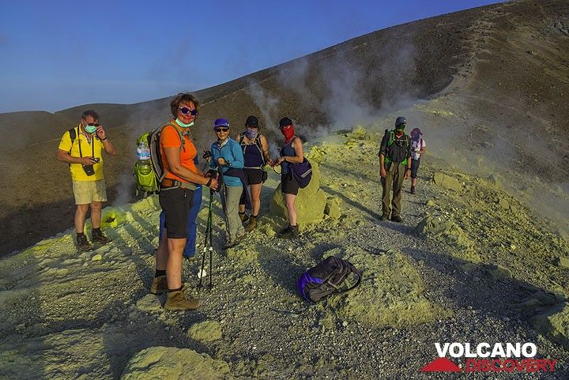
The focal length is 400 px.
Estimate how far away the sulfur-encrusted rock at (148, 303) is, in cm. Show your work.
Opposite edges: (136, 302), (161, 302)
Physical size: about 23.5 cm
Apparent size = 161 - 136 = 25 px
Distance from the camera = focal length * physical size / apparent size = 400 * 23.5 / 25 = 376.0 cm
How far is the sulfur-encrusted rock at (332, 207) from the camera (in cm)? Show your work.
Opposite edges: (333, 196), (333, 219)
Physical size: about 35.2 cm
Apparent size = 219 - 196 = 23 px
Distance from the camera = focal length * physical size / apparent size = 400 * 35.2 / 23 = 612.2 cm
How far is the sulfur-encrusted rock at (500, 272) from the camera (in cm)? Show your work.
Opposite edges: (491, 271), (511, 272)
Physical size: about 23.2 cm
Apparent size = sqrt((511 - 491)^2 + (272 - 271)^2) = 20 px
Distance from the camera = focal length * physical size / apparent size = 400 * 23.2 / 20 = 464.0 cm
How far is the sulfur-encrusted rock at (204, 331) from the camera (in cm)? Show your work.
Opposite edges: (187, 332), (222, 332)
Physical size: about 30.5 cm
Apparent size = 222 - 187 = 35 px
Distance from the camera = focal length * physical size / apparent size = 400 * 30.5 / 35 = 348.6 cm
